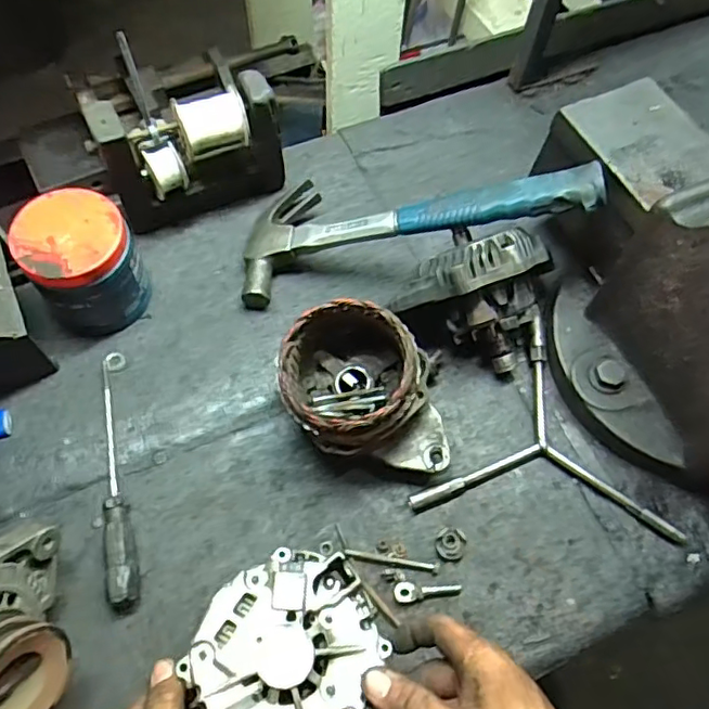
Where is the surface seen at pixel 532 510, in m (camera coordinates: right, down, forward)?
(0.154, 0.135, 0.540)

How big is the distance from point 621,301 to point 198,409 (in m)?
0.39

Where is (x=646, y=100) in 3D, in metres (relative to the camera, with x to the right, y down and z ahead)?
(0.263, -0.229, 0.562)

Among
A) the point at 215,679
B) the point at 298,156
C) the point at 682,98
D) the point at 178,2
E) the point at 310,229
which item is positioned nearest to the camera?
the point at 215,679

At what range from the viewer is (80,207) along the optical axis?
21.19 inches

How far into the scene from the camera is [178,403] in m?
0.57

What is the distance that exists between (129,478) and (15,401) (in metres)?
0.13

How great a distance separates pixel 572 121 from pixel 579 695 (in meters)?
1.31

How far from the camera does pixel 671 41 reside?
34.89 inches

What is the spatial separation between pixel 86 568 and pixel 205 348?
0.22 metres

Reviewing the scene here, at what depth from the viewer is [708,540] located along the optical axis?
20.77 inches

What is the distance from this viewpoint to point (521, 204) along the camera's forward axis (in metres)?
0.53

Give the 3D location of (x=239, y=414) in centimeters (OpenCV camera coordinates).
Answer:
(-10.6, 5.5, 57.4)

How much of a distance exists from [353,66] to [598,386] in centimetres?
57.3

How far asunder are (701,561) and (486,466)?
0.19 meters

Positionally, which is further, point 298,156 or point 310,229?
point 298,156

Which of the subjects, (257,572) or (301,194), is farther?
(301,194)

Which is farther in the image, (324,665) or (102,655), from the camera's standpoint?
(102,655)

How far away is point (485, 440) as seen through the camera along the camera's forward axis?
22.38 inches

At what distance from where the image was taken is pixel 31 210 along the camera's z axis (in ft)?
1.75

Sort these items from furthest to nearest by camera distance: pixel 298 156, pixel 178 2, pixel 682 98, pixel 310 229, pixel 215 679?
pixel 178 2 > pixel 682 98 > pixel 298 156 > pixel 310 229 > pixel 215 679

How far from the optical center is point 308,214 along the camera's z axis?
66.7 cm

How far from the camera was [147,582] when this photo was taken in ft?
1.66
